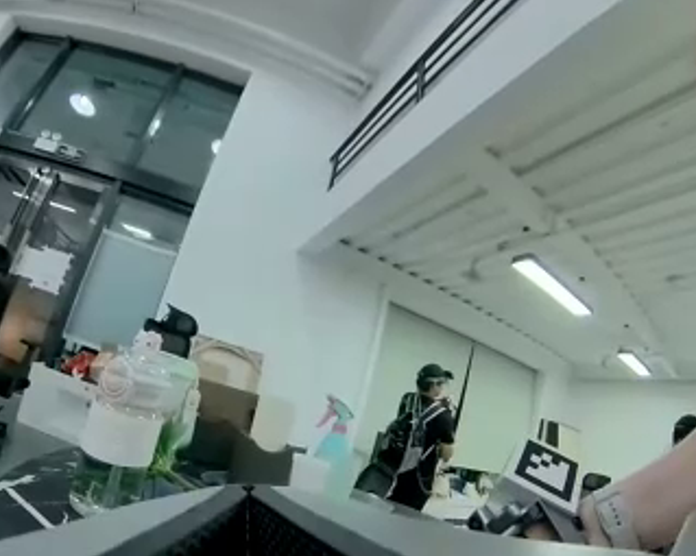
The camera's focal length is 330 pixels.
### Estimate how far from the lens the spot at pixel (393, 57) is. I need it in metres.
Looks like 3.777 m.

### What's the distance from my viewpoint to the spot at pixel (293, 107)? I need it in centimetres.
Depth: 397.4 cm.

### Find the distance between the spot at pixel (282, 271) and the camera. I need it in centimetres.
About 345.1 cm.

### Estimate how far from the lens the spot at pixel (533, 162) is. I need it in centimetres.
Looks like 219.9 cm.

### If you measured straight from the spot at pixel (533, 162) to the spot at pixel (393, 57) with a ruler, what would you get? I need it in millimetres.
2492 mm

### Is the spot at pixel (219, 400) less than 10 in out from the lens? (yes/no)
No.

